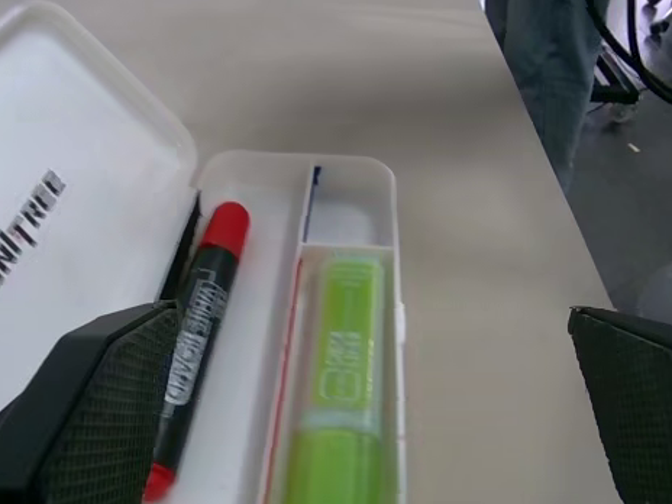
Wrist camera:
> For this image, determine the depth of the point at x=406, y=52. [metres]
0.380
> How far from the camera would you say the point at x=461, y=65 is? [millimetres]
371
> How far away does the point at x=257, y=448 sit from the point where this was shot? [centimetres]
17.6
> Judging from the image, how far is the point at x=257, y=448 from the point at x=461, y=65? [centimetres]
28.5
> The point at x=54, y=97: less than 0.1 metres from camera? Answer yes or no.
no
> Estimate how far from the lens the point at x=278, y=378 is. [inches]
7.6
